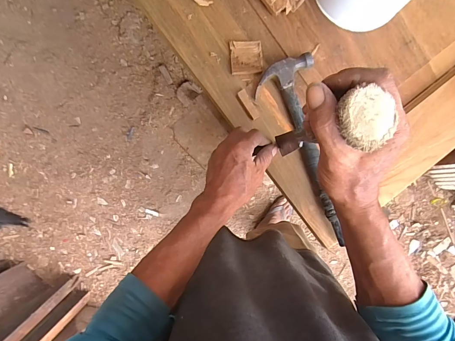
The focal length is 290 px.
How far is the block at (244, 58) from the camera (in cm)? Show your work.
Opposite edges: (229, 58), (263, 58)
Real span: about 5.6 cm
Span in pixels = 263 - 229 = 34 px
Distance from the camera = focal length * real span / span in pixels = 290 * 5.6 / 34 = 47.8 cm
